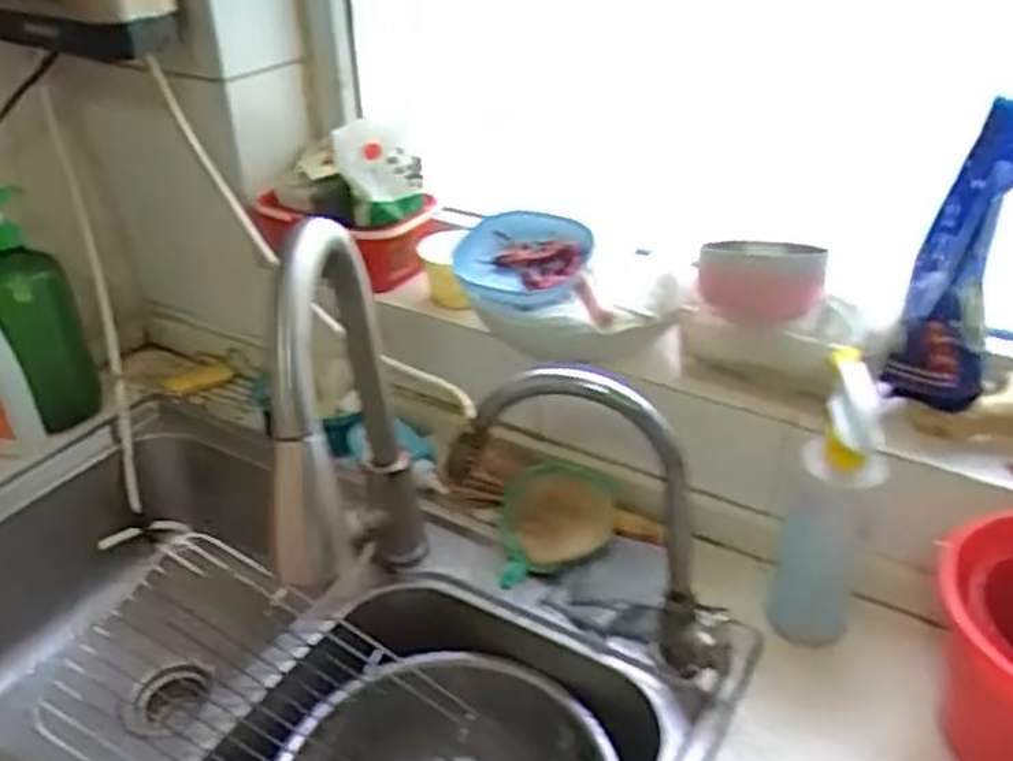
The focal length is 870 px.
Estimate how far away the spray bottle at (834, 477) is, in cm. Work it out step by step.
Edge pixels: (858, 351), (785, 639)
True size ≈ 24.4 cm
Size in the image = √((858 − 785)² + (639 − 351)²) = 297 px
Depth = focal length × true size / size in the image = 870 × 24.4 / 297 = 71.5 cm
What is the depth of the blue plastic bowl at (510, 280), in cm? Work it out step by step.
Edge pixels: (452, 256), (591, 256)
True size ≈ 14.1 cm
Size in the image = 591 − 452 = 139 px
Depth = focal length × true size / size in the image = 870 × 14.1 / 139 = 88.3 cm
